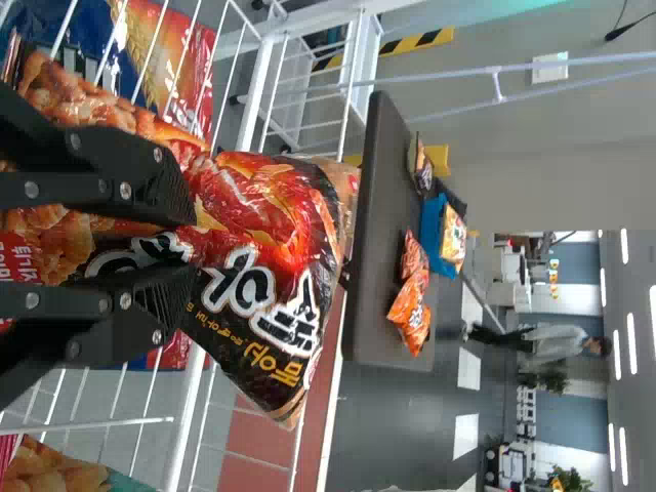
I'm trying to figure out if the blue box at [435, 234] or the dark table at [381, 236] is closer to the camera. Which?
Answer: The dark table.
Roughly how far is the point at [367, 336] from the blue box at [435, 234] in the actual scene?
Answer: About 0.522 m.
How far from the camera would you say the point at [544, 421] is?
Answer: About 10.146 m.
